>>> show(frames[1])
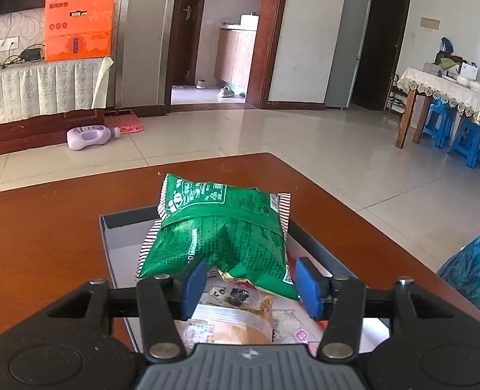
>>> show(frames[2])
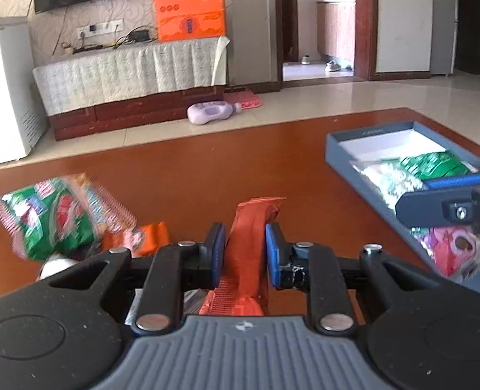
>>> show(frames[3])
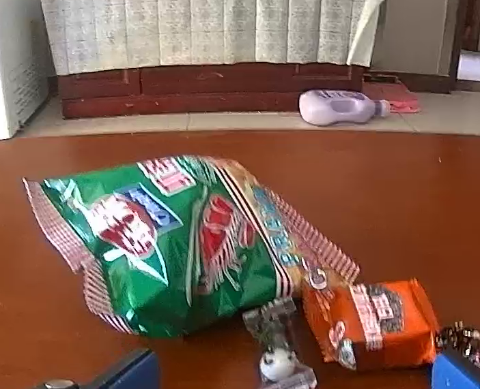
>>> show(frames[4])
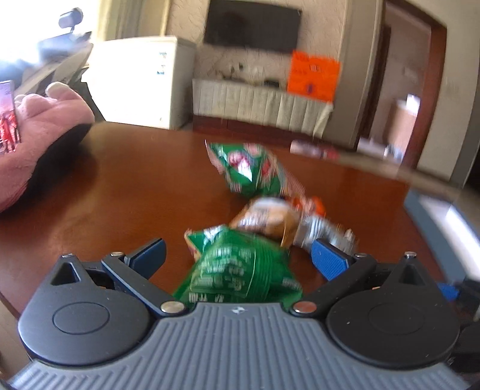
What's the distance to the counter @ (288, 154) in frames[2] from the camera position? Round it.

44 centimeters

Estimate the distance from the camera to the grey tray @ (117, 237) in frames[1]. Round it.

23 centimeters

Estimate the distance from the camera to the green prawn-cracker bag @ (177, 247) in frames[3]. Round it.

20 centimeters

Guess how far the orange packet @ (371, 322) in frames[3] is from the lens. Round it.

20 centimeters

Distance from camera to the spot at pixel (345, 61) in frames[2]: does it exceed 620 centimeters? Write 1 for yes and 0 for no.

0

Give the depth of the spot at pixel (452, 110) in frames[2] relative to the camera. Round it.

186 centimeters

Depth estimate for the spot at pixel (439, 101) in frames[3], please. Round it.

206 centimeters

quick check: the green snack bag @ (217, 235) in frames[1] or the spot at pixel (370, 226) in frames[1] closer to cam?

The green snack bag @ (217, 235) in frames[1]

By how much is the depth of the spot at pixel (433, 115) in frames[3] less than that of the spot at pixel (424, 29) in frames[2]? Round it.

53 centimeters

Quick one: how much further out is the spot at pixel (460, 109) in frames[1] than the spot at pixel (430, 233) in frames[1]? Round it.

55 centimeters

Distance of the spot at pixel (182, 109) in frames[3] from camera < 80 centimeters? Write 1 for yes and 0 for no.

0

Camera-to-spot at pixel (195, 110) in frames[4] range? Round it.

188 centimeters

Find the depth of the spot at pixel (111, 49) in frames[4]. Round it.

142 centimeters

